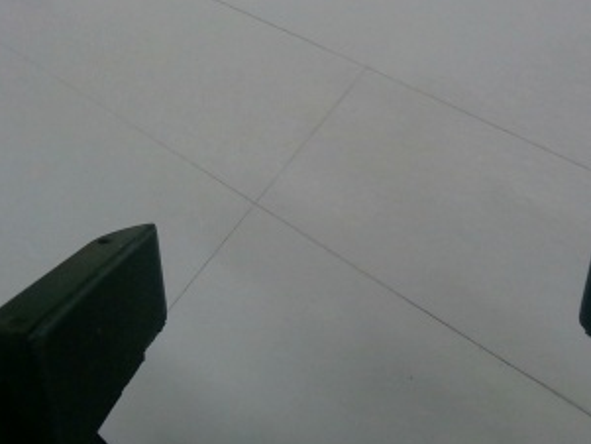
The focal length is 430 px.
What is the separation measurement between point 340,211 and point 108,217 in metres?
0.110

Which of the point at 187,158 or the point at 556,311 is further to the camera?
the point at 187,158

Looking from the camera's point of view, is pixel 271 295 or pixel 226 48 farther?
pixel 226 48

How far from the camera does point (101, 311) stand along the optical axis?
6.9 cm

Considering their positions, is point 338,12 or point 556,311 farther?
point 338,12

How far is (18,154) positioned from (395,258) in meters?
0.202

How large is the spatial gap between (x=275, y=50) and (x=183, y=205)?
0.100 m

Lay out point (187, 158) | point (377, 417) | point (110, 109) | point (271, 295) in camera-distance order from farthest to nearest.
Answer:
point (110, 109)
point (187, 158)
point (271, 295)
point (377, 417)

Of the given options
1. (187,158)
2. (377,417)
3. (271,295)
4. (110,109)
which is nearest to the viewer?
(377,417)

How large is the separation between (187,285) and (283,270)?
0.042 metres

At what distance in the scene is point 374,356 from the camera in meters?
0.163

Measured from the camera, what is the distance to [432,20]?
22.3 centimetres

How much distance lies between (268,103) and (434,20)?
0.332 feet

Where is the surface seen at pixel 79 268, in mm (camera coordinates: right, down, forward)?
(-35, 7, 72)

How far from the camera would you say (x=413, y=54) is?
21.7cm

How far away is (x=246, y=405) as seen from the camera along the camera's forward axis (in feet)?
0.543

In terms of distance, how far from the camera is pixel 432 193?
185mm

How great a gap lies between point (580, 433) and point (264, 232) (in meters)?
0.142

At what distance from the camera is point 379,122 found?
0.204m

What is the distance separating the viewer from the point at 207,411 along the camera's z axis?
167mm

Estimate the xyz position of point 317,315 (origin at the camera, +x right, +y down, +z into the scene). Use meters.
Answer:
(0.009, 0.038, 0.174)

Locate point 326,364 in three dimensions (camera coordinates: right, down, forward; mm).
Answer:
(12, 55, 166)

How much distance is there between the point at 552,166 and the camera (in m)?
0.180
